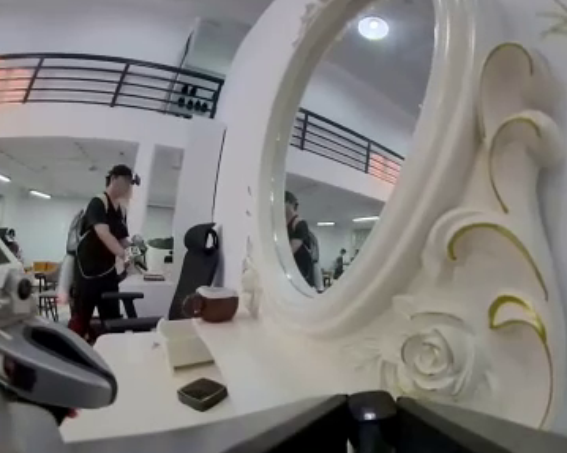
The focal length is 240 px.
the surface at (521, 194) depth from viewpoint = 97 mm
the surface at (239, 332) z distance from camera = 475 mm
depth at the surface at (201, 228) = 1407 mm
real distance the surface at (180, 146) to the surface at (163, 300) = 2650 mm
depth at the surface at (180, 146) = 3584 mm
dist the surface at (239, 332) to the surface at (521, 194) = 504 mm
